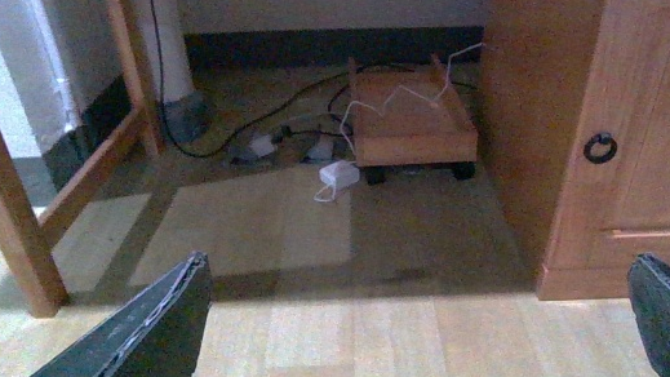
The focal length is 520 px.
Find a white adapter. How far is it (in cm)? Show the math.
Position in the image: (340, 176)
Edge pixels: (325, 181), (355, 168)
Size in pixels = sqrt((355 - 325)^2 + (181 - 168)^2) = 33 px
Physical size: about 7.1 cm
Distance from the camera = focal length * physical size / size in pixels = 520 * 7.1 / 33 = 111.9 cm
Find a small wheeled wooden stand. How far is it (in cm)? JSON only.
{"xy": [417, 138], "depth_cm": 105.1}
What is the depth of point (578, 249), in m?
0.74
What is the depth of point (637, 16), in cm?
57.3
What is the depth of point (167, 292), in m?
0.09
